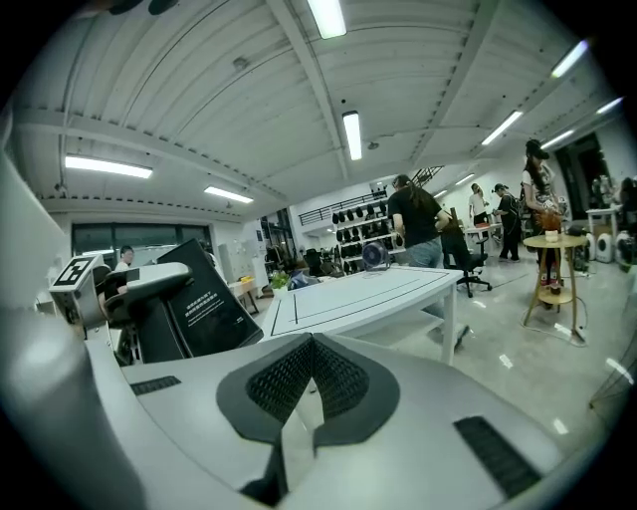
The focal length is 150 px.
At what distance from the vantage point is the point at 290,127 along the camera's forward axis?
183.0cm

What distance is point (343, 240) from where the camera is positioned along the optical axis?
11.726 ft

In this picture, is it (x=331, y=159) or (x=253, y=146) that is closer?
(x=253, y=146)

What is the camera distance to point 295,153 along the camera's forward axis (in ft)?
8.319

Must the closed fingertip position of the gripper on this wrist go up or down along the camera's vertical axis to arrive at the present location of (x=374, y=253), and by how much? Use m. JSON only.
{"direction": "up", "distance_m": 0.097}

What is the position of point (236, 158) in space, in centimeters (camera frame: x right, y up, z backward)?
(-138.0, 178.8, -219.3)

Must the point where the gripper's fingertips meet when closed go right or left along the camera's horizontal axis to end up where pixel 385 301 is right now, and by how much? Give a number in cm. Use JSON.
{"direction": "right", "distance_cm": 24.7}

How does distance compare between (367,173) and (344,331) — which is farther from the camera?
(367,173)

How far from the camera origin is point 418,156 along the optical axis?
2976 mm

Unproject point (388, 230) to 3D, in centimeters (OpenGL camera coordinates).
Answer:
(173.9, 69.9, -331.2)

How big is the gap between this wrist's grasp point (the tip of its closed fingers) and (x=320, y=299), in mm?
580

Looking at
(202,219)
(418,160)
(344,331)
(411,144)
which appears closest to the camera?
(344,331)

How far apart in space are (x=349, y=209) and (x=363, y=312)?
11.117 ft

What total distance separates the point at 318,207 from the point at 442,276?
18.600 feet

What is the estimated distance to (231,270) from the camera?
3.833 m

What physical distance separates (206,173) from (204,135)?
0.951 metres

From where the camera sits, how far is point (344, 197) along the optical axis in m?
5.674

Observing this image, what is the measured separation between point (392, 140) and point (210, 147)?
3447mm

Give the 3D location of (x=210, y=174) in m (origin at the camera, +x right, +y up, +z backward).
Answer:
(-1.994, 1.638, -2.326)

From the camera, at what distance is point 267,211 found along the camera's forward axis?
467.6cm

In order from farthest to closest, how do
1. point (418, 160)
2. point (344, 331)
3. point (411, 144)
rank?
point (418, 160) → point (411, 144) → point (344, 331)

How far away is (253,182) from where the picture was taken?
9.988 ft

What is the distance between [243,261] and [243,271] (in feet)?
0.995

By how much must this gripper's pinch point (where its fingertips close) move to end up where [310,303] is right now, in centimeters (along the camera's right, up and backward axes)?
(-1.4, -13.6, -54.1)

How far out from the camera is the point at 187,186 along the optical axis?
2.358 meters

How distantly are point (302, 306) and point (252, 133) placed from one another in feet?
8.265
